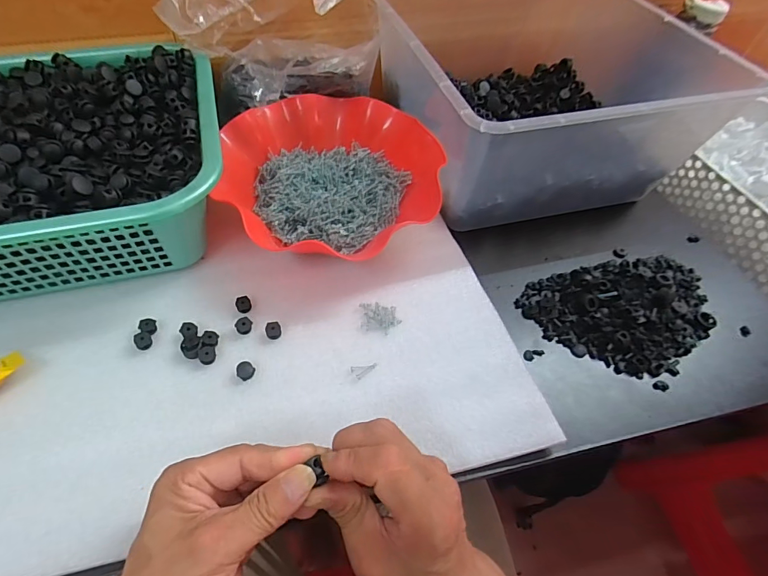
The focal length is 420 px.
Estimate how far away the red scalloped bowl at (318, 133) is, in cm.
42.3
